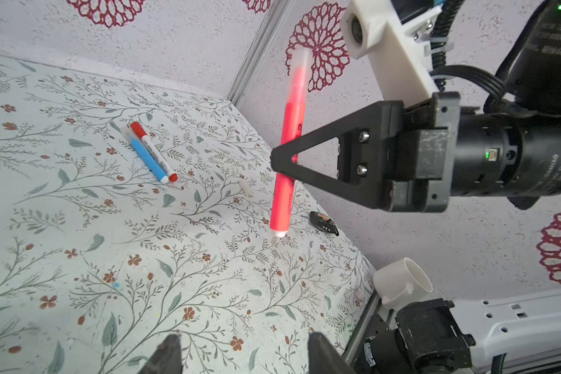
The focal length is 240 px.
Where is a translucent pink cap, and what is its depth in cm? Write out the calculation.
Pixel: (301, 58)
Opposite edges: (297, 102), (303, 47)
Size in the image = √((303 − 297)² + (102 − 47)²) = 55 px
True size ≈ 4.2 cm
Distance = focal length × true size / size in the image = 240 × 4.2 / 55 = 18.3 cm
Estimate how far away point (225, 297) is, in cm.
34.6
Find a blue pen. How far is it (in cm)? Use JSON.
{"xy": [126, 131], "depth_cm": 45.7}
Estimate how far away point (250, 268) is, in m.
0.41
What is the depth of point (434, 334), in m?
0.33
